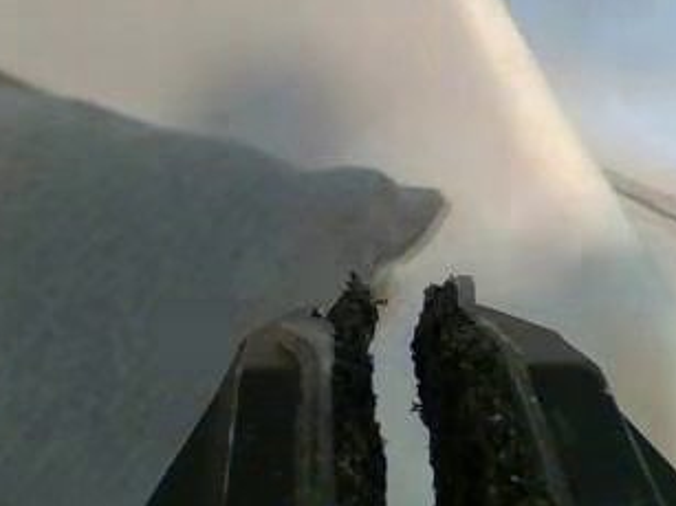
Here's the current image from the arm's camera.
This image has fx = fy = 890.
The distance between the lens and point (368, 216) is 30.1 cm.
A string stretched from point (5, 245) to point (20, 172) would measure 3.1 cm.
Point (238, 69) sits 36.6 cm from the camera.
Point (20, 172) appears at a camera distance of 26.0 cm.
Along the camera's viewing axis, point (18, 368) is 21.7 cm out.
